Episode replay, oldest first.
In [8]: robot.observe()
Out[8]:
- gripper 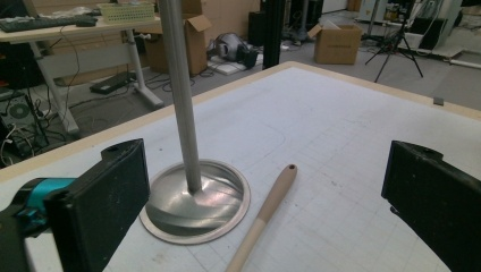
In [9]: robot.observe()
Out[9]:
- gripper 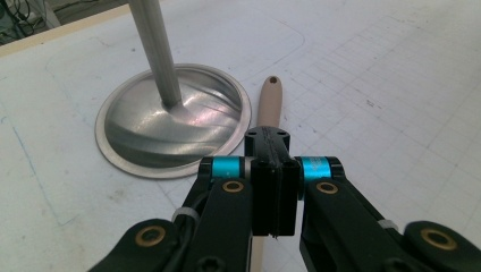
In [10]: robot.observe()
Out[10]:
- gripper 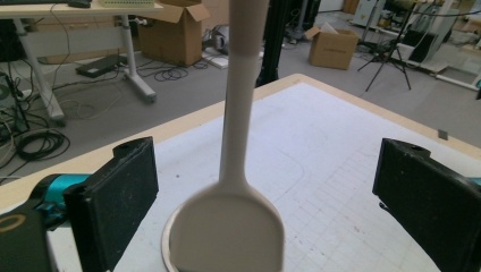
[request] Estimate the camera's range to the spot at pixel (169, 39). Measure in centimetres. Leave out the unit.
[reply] 226.2
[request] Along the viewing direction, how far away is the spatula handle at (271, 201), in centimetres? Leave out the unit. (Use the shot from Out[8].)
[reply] 30.9
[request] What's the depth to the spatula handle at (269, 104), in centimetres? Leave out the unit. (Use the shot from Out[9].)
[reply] 23.2
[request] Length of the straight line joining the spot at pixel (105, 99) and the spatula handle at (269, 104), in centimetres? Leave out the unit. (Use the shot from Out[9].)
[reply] 16.9
